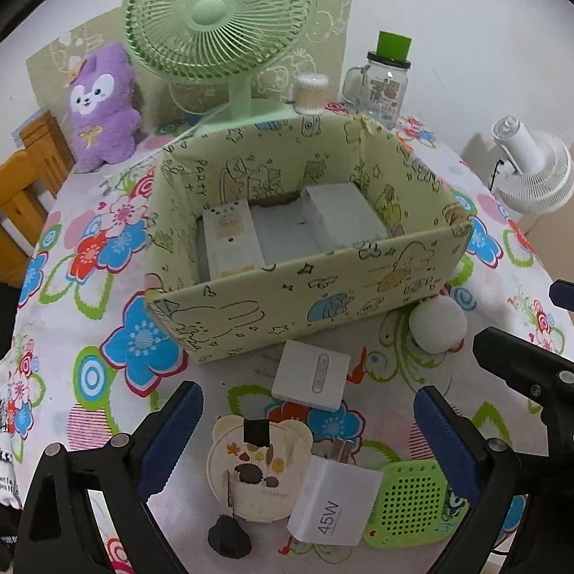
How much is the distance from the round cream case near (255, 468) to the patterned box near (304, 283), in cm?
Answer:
About 12.5 cm, straight-line.
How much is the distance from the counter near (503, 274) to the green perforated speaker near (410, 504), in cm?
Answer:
About 26.4 cm, straight-line.
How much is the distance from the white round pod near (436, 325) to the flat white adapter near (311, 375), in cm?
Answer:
About 11.0 cm, straight-line.
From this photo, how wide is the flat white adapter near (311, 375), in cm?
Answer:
About 4.5 cm across.
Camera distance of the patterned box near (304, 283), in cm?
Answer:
It's about 13.0 cm away.
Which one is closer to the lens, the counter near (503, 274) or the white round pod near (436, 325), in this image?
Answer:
That would be the white round pod.
